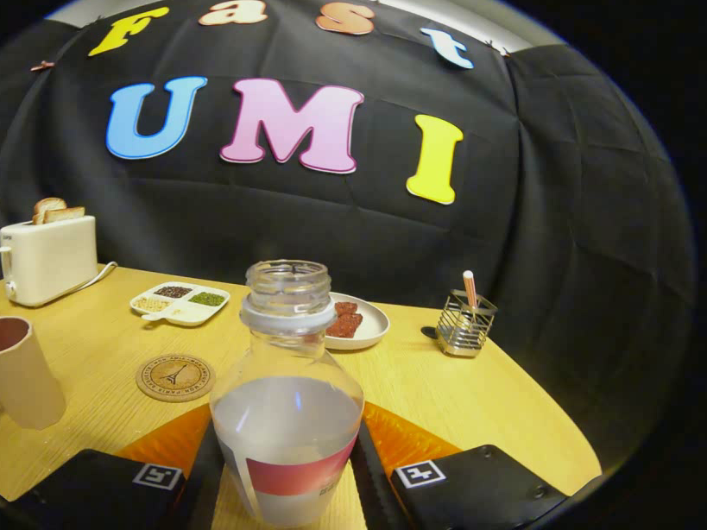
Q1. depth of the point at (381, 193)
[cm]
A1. It's 70.7 cm away.

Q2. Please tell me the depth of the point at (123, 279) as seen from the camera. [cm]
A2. The point at (123, 279) sits about 47.0 cm away.

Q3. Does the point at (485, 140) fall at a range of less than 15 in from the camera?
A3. no

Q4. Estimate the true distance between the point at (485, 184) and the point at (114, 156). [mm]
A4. Around 1078 mm, point to point.

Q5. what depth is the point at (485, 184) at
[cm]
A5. About 77.7 cm from the camera.

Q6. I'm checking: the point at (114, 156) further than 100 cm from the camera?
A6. no

